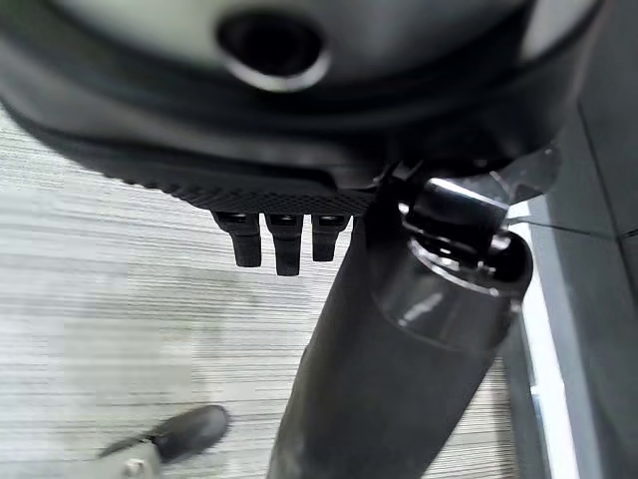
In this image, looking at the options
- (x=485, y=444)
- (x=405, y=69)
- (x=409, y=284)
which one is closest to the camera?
(x=405, y=69)

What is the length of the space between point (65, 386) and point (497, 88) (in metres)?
0.71

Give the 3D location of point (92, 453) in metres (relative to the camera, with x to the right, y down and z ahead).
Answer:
(-0.397, 0.333, 0.494)

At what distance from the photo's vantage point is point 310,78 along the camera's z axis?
0.169 feet

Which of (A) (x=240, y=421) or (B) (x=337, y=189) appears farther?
(A) (x=240, y=421)

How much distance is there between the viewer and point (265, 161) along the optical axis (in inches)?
2.52

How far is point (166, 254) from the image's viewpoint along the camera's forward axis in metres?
0.58

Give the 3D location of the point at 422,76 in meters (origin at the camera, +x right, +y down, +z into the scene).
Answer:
(0.015, -0.029, 0.050)

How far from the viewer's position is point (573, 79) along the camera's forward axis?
56 millimetres

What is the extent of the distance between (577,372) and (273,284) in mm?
613

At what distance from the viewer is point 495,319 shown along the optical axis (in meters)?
0.07

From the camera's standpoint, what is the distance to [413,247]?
0.226ft

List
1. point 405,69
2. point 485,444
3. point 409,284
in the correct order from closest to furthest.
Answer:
point 405,69 → point 409,284 → point 485,444

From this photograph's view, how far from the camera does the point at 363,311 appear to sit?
7.8cm

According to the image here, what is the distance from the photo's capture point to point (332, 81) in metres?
0.05

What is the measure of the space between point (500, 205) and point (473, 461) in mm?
807

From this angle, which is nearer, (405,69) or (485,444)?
(405,69)

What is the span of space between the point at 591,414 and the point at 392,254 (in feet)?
2.47

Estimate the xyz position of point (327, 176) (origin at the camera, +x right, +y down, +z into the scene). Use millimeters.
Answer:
(-1, -17, 67)

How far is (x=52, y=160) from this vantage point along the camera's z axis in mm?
573

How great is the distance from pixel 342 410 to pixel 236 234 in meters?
0.08

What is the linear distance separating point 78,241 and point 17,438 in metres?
0.33

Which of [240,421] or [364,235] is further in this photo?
[240,421]
